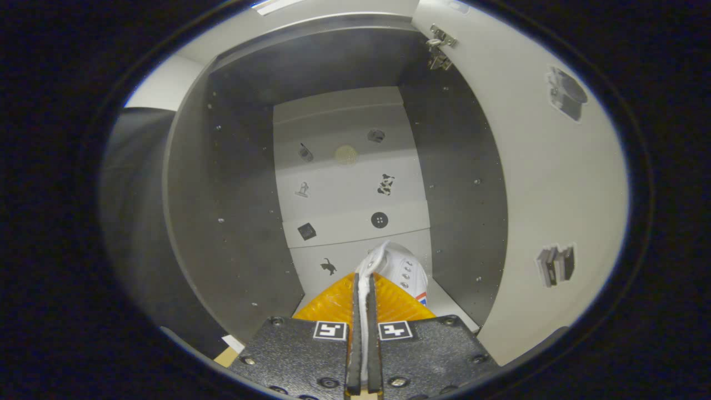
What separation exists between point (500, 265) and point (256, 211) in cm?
38.6

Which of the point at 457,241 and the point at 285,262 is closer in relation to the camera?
the point at 457,241

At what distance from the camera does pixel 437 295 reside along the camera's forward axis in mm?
301

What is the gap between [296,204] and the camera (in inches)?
14.87

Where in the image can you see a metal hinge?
(440, 47)

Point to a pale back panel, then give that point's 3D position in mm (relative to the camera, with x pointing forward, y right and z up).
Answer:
(349, 183), at (377, -23, 44)

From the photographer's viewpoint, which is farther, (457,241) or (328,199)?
(328,199)

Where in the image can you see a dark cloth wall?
[133,222]

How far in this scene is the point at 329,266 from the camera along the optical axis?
1.265 ft

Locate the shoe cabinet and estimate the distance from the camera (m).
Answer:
[244,183], 0.265 m

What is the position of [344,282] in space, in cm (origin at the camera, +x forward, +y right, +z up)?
(12.5, -1.3, -7.1)

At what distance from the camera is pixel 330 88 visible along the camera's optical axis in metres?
0.35

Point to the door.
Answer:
(555, 265)

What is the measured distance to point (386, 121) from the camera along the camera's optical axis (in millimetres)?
369

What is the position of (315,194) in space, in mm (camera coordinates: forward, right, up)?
(377, -98, 18)

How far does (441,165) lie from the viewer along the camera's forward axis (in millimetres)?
276

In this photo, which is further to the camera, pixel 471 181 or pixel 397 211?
pixel 397 211

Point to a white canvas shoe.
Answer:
(400, 270)

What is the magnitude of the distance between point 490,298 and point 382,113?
0.46 m

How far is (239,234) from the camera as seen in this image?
229 mm

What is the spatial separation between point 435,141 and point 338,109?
24.0cm

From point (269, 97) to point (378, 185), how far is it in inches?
15.13

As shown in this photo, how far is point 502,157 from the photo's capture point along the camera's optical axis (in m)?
0.13
